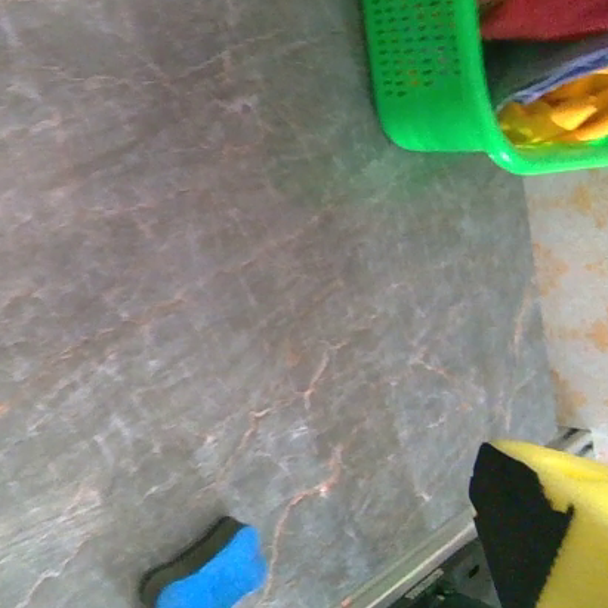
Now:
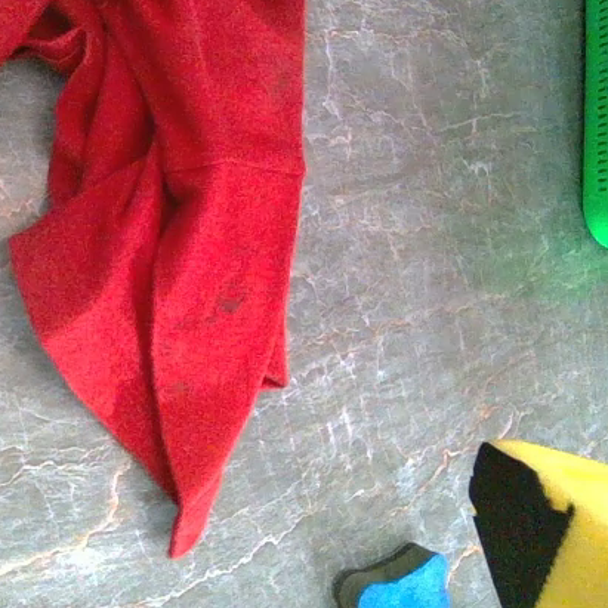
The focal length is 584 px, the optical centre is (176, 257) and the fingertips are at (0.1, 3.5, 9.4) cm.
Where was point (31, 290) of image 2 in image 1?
out of view
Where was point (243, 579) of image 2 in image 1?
out of view
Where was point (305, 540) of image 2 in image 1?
[94, 559]
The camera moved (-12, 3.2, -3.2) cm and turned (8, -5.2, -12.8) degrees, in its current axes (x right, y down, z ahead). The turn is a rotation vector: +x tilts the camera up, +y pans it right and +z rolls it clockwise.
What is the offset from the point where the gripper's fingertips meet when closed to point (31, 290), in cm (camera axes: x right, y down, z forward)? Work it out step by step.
Match in image 1: out of view, so can't triangulate
Depth by eye ~ 22.3 cm
Right of the camera = (x - centre x) * depth / focal length = (31 - 176) * 22.3 / 584 = -5.5 cm
Down from the camera = (y - centre y) * depth / focal length = (290 - 257) * 22.3 / 584 = 1.3 cm
Offset = (right, down, depth) - fingertips = (-5.5, 1.3, 22.3) - (0.1, 3.5, 9.4) = (-5.6, -2.2, 12.9) cm
Between the fingers? no
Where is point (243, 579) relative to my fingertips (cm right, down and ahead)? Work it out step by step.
Match in image 1: out of view, so can't triangulate
Depth by eye ~ 28.1 cm
Right of the camera = (x - centre x) * depth / focal length = (243 - 176) * 28.1 / 584 = 3.2 cm
Down from the camera = (y - centre y) * depth / focal length = (579 - 257) * 28.1 / 584 = 15.5 cm
Offset = (right, down, depth) - fingertips = (3.2, 15.5, 28.1) - (0.1, 3.5, 9.4) = (3.1, 12.0, 18.7) cm
Between the fingers? no
